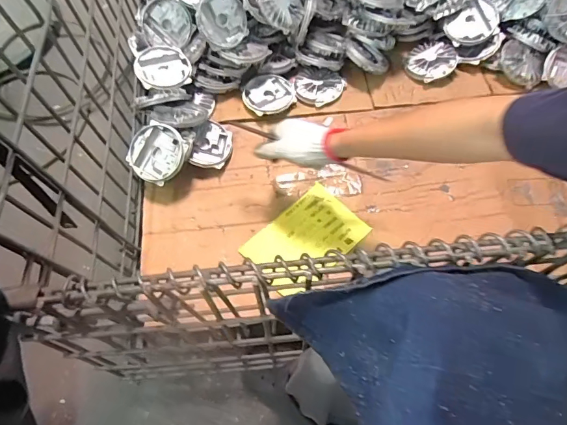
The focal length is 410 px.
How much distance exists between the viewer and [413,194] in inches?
31.20

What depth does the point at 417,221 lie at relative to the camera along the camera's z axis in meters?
0.762

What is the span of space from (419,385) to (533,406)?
11.0cm

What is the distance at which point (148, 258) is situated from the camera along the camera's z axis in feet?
2.447

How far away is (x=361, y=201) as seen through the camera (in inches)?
31.02

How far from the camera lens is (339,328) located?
39.5 centimetres

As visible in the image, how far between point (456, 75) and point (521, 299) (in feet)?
2.190

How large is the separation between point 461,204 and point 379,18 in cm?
40.9

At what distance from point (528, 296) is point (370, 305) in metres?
0.140

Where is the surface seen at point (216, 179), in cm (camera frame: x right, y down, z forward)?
(-13.7, -6.8, 81.8)

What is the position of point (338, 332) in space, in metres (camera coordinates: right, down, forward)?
(0.053, 0.117, 0.396)

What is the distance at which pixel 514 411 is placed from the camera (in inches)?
13.10

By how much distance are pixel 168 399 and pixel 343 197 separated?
512mm

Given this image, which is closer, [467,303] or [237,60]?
[467,303]

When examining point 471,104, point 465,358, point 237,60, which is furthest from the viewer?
point 237,60

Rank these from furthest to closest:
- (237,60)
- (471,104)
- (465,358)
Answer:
(237,60)
(471,104)
(465,358)

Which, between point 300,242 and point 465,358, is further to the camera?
point 300,242

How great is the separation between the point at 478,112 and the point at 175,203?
0.564m

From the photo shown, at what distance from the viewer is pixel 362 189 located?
79.7 centimetres

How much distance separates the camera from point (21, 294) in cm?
37.1

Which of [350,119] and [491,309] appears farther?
[350,119]

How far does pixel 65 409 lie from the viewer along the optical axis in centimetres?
76.4

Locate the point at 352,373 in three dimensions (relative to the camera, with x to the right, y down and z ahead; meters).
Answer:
(0.066, 0.155, 0.392)
